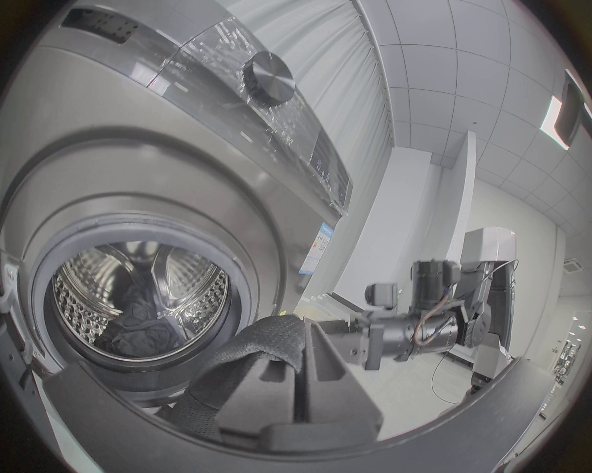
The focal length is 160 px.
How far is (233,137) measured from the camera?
0.13 metres

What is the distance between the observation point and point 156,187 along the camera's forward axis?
11.0 cm

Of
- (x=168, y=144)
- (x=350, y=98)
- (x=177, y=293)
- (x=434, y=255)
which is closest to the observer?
(x=168, y=144)

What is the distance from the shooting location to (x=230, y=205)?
6.72 inches

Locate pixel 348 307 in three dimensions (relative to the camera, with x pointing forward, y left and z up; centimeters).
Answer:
(228.8, -82.3, -110.8)

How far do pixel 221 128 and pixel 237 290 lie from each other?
211mm

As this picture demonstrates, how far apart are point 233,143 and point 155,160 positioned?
7.2 centimetres

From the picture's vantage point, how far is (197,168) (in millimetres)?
130

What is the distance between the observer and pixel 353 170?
1523mm

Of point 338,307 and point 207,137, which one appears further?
point 338,307

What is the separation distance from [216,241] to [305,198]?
142 mm

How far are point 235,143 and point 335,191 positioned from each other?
0.20 metres

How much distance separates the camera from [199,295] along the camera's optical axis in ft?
1.58

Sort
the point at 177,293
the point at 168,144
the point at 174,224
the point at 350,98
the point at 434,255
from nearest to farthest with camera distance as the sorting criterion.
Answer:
1. the point at 168,144
2. the point at 174,224
3. the point at 177,293
4. the point at 350,98
5. the point at 434,255

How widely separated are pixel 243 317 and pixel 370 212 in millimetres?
2639

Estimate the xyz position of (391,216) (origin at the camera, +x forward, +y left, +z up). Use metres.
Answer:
(2.299, -1.516, 0.324)

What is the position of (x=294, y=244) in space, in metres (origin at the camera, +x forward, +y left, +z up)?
(0.269, 0.001, -0.013)

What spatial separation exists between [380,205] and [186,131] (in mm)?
2764

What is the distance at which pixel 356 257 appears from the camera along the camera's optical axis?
2.43 m

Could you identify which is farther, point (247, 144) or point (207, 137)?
point (247, 144)

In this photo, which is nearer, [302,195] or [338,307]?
[302,195]

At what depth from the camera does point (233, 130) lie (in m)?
0.13

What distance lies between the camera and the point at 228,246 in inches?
7.43
